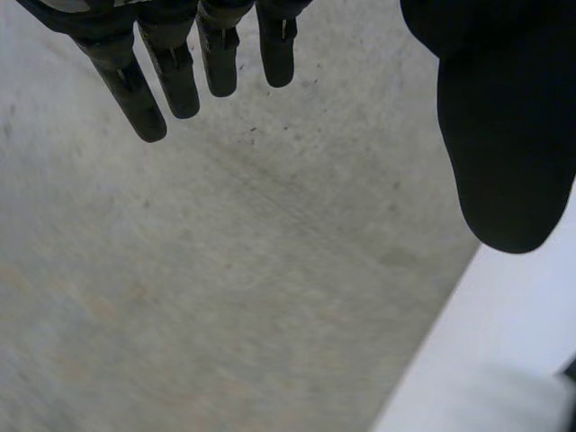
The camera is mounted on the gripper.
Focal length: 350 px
In camera coordinates, the point at <256, 191> has a depth of 58.8 centimeters.
The range from the camera to the point at <412, 229> is 58.4 centimeters.
Measured in 3D, the distance from the point at <371, 338> to the point at <412, 229> is 19.0 centimeters.
Seen from the camera, the point at <294, 385> lies at a depth of 53.0 centimeters.
Seen from the camera, the point at <275, 175> lies at a depth of 59.5 centimeters.
Measured from the camera, the point at <371, 338> is 54.7 centimeters away.
